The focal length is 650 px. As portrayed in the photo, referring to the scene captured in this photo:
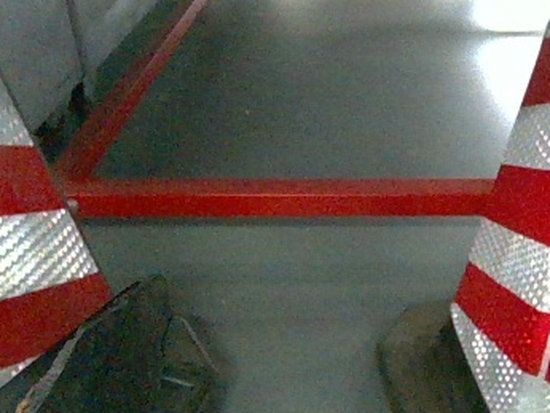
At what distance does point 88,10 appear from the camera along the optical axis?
1.323 m

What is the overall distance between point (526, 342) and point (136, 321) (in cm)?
51.1

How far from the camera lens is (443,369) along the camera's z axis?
734mm

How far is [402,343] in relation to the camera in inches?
30.71

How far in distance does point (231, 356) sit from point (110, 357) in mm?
752

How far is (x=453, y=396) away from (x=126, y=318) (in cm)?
67.4

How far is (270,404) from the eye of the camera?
2.479 feet

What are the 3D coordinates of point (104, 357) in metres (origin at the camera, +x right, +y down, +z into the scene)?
(-0.020, 0.018, 0.085)

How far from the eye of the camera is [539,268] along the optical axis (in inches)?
20.05

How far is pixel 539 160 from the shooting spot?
0.504 metres

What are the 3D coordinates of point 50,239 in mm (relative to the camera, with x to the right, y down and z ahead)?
(-183, 27, 572)

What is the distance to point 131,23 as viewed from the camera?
156.5cm

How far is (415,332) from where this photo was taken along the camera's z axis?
0.792m

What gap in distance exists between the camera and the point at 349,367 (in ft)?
2.571

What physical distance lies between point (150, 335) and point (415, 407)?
66.2 cm

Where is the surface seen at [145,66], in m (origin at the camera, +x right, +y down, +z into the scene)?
(-0.235, -0.262, 1.232)

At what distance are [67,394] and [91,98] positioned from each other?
1.344 metres
